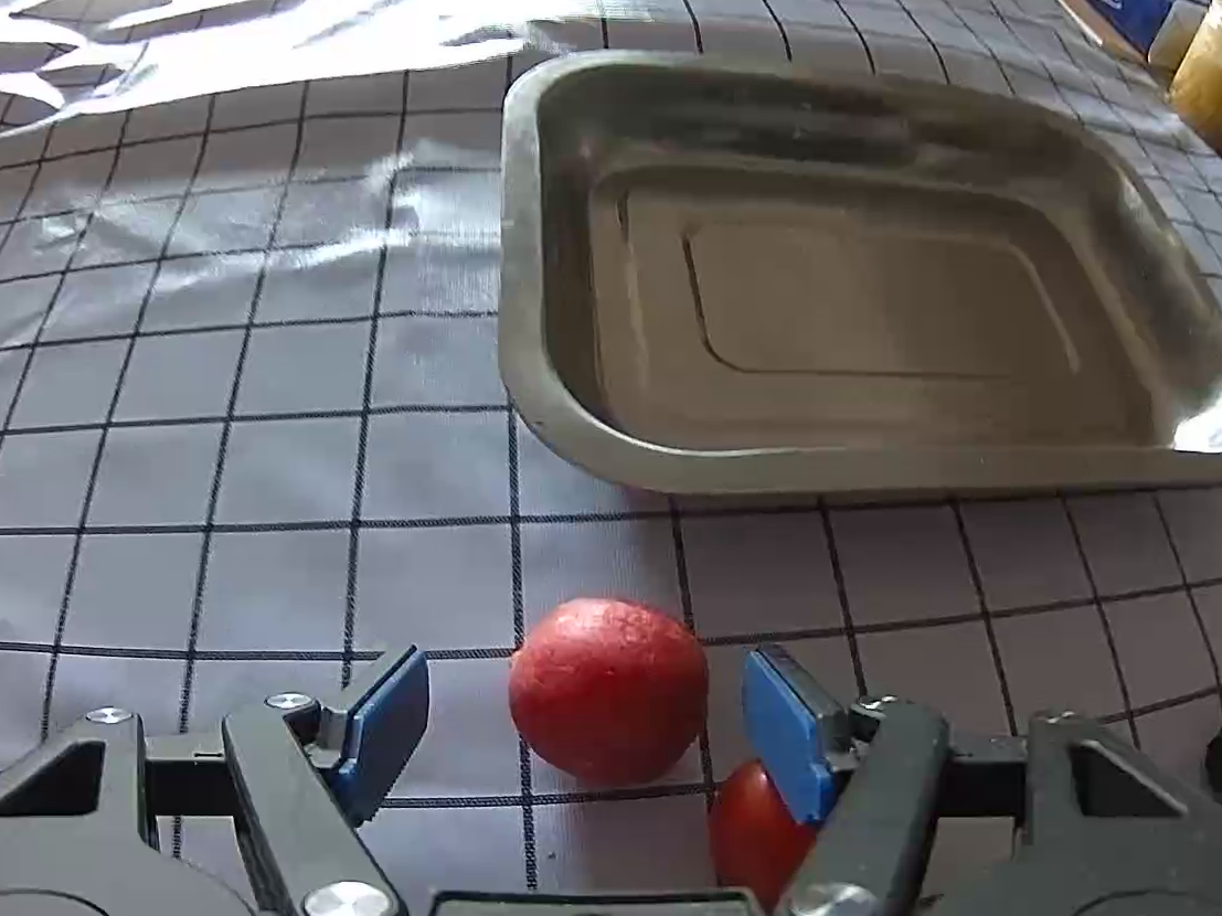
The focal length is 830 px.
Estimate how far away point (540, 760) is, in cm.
17.4
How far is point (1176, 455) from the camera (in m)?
0.19
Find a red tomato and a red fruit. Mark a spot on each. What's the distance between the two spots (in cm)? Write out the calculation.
Red tomato: at (761, 843), depth ≈ 14.4 cm
Red fruit: at (607, 689), depth ≈ 15.0 cm
Offset in the image plane ≈ 4.3 cm
Depth offset = 15.0 − 14.4 = 0.6 cm
Straight-line distance = √(offset in the image plane² + depth offset²) = √(4.3² + 0.6²) = 4.3 cm
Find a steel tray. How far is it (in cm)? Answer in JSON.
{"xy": [766, 280], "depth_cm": 25.6}
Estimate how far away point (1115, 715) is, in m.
0.18
